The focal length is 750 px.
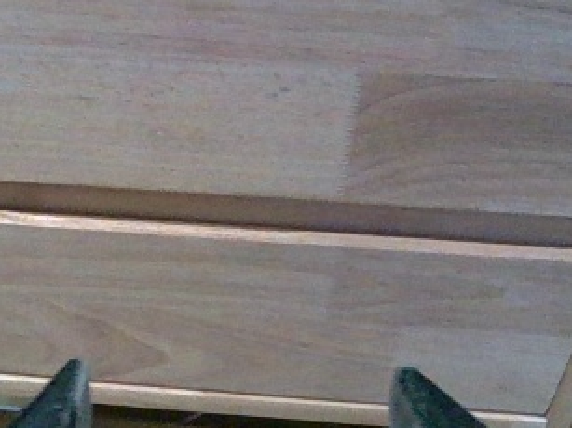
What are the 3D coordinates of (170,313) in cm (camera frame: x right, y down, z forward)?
(-7.5, 6.5, 47.8)

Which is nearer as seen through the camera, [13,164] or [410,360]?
[13,164]

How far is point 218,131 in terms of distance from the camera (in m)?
0.416

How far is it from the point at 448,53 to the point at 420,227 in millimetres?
112

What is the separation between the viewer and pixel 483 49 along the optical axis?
0.399 m

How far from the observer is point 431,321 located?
488 millimetres

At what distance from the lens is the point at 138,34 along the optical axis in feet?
1.265

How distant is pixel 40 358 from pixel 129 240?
4.75 inches

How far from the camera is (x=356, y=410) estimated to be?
0.524 meters

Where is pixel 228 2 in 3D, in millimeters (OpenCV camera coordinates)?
(-30, -107, 380)

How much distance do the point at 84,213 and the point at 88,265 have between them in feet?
0.108

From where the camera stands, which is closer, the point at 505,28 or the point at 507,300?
the point at 505,28

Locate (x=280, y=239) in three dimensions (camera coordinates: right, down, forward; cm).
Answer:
(-0.4, 1.5, 45.4)

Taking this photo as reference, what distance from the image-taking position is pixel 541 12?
393 millimetres

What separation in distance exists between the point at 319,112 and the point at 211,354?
0.604 ft

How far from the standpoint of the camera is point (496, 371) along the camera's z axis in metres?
0.513

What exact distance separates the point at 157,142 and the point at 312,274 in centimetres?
12.7

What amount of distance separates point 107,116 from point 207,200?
0.082 m

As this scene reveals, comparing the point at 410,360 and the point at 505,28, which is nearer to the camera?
the point at 505,28

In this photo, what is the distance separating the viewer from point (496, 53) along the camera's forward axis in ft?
1.316

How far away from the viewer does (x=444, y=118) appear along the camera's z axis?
0.418 m
